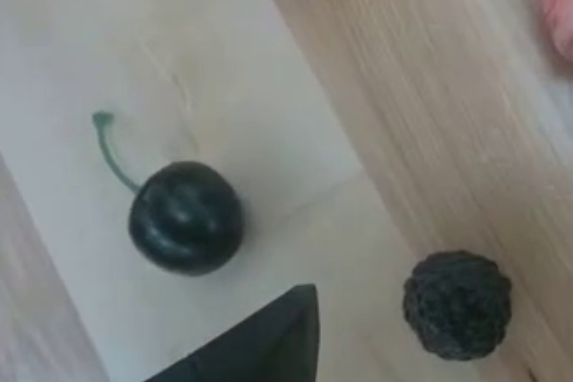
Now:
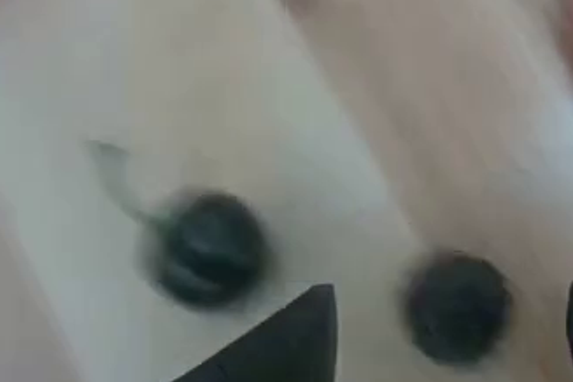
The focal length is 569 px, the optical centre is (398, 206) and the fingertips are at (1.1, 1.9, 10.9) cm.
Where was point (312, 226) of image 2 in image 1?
[291, 203]
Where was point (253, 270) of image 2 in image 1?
[234, 242]
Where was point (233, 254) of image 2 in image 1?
[211, 225]
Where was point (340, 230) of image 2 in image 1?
[317, 207]
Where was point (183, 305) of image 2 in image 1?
[167, 270]
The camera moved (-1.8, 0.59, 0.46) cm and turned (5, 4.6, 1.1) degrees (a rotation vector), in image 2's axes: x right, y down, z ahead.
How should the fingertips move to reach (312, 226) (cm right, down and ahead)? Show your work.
Match in image 1: (291, 203)
Lens distortion: small
Corrected for the turn = (291, 203) rotated by (-5, -4.6, -1.1) degrees = (243, 256)
Disparity in x = 243 - 312 = -69 px
Pixels from centre = 243 - 398 = -155 px
Depth = (focal length * move right - pixels from centre * move ahead) / disparity = (569 * (-1.8) - (-155) * 0.46) / (-69) = (-1024.2 - (-71.3)) / (-69) = -952.9 / (-69) = 13.8 cm
Right of the camera = (x - centre x) * depth / focal length = (312 - 398) * 13.8 / 569 = -2.1 cm
Down from the camera = (y - centre y) * depth / focal length = (226 - 206) * 13.8 / 569 = 0.5 cm
Offset = (right, down, depth) - fingertips = (-2.1, 0.5, 13.8) - (1.1, 1.9, 10.9) = (-3.2, -1.4, 2.9) cm
Between the fingers? no
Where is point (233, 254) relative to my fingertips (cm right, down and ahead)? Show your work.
Match in image 1: (211, 225)
Lens distortion: small
Corrected for the turn = (211, 225) rotated by (-5, -4.6, -1.1) degrees = (158, 281)
Disparity in x = 158 - 233 = -75 px
Pixels from centre = 158 - 398 = -240 px
Depth = (focal length * move right - pixels from centre * move ahead) / disparity = (569 * (-1.8) - (-240) * 0.46) / (-75) = (-1024.2 - (-110.4)) / (-75) = -913.8 / (-75) = 12.2 cm
Right of the camera = (x - centre x) * depth / focal length = (233 - 398) * 12.2 / 569 = -3.5 cm
Down from the camera = (y - centre y) * depth / focal length = (254 - 206) * 12.2 / 569 = 1.0 cm
Offset = (right, down, depth) - fingertips = (-3.5, 1.0, 12.2) - (1.1, 1.9, 10.9) = (-4.6, -0.9, 1.3) cm
Between the fingers? maybe
